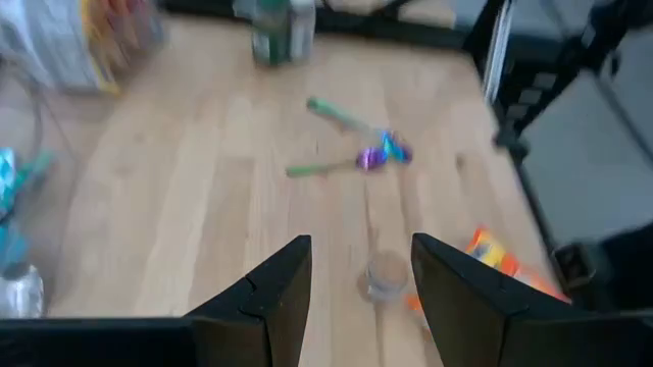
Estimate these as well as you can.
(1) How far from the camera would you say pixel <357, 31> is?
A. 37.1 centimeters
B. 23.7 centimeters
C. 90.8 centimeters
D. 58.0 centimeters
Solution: D
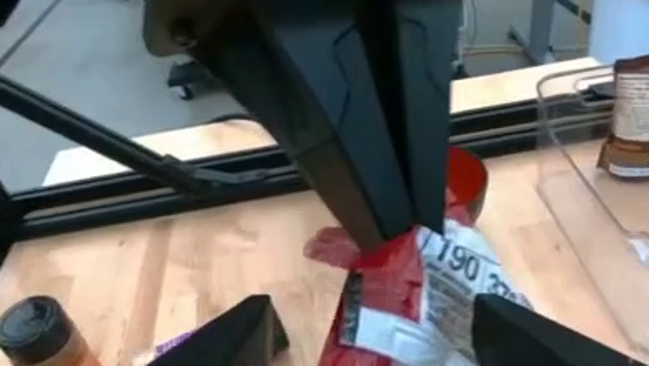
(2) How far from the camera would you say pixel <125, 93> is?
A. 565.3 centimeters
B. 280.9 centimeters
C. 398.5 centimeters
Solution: B
